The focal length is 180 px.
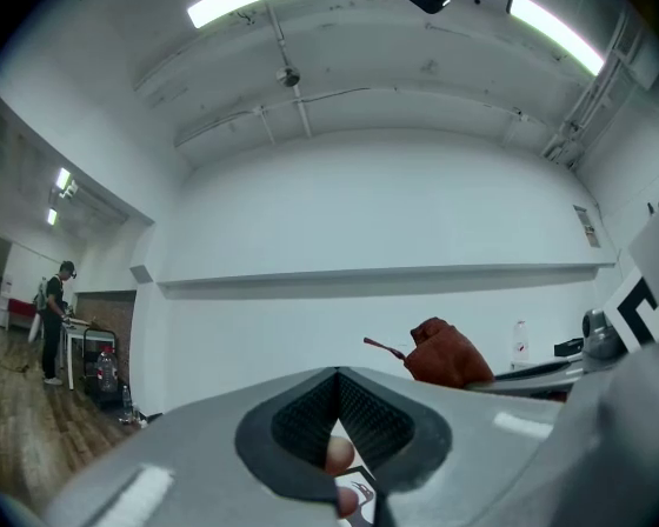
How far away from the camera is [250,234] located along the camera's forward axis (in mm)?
1300

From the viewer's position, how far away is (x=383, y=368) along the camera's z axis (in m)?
0.954

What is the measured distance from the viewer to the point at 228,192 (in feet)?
5.020

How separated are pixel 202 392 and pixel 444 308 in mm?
1933

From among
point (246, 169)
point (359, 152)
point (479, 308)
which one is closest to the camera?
point (479, 308)

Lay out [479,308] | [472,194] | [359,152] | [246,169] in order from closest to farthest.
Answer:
1. [479,308]
2. [472,194]
3. [359,152]
4. [246,169]

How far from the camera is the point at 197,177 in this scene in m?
1.774

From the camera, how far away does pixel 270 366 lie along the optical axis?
105.9cm

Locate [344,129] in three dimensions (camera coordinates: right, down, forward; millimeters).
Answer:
(143, -1381, 1608)

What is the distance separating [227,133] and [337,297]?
2.031 m

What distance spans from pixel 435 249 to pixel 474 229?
1.248 ft

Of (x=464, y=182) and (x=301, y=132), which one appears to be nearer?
(x=464, y=182)

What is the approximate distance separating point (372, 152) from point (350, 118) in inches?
19.12

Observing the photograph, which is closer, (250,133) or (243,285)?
(243,285)

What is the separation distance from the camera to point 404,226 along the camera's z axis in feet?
3.698

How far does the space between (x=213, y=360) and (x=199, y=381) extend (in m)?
0.260

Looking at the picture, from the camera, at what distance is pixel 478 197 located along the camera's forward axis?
113.2cm

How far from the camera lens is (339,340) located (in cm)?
106.4

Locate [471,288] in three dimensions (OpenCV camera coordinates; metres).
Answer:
(0.992, 0.162, 1.031)

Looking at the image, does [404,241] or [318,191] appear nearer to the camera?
[404,241]

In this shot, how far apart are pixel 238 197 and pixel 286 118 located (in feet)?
2.994

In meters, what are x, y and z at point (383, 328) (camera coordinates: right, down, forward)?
(0.340, 0.413, 1.049)

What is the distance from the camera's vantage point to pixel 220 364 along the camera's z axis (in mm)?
1110
